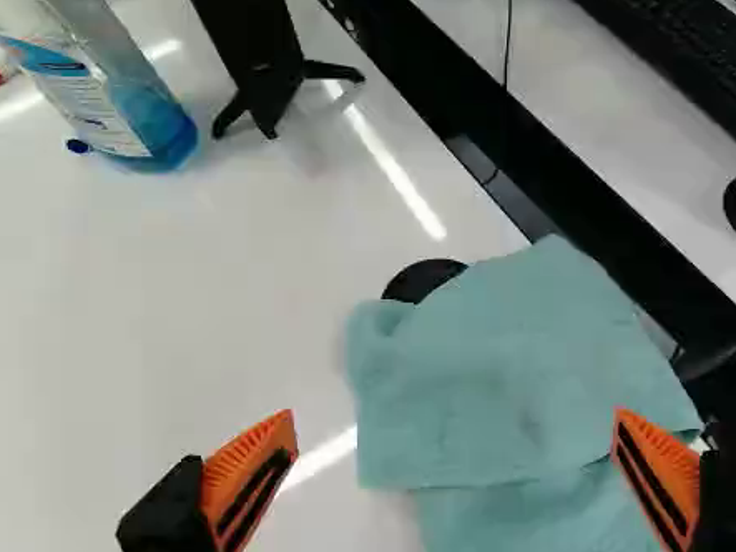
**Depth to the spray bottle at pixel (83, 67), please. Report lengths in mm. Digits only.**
331

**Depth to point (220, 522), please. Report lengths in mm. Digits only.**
125

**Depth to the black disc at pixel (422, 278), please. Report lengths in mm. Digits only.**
310

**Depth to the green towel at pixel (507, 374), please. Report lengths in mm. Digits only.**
221

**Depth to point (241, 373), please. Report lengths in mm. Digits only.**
298

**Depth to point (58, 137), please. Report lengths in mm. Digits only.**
459

